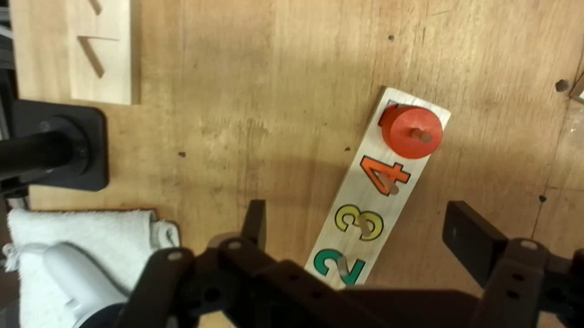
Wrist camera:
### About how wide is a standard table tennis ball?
A standard table tennis ball is 40 millimeters in diameter.

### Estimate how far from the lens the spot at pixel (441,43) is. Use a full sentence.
The depth of the spot at pixel (441,43) is 10.0 inches.

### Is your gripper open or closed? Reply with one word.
Open

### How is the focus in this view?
The image is a little soft, but the main objects on the table are still easy to make out.

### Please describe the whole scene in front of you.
I'm looking down at a worn wooden table with a light wooden board on it that has colorful painted numbers, pegs and a red round piece at one end. My black gripper fingers are visible at the bottom of the view. To the left are a black mount, part of another wooden piece, and a white cloth with a white and dark object on it.

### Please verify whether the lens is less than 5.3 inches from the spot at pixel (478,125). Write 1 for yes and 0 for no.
0

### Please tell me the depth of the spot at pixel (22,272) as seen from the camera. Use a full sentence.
From where the picture was taken, the spot at pixel (22,272) is about 13.1 inches away.

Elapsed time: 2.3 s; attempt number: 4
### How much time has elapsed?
2.3 seconds have elapsed.

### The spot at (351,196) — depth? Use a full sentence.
By my estimate, the spot at (351,196) is 11.2 inches from the camera.

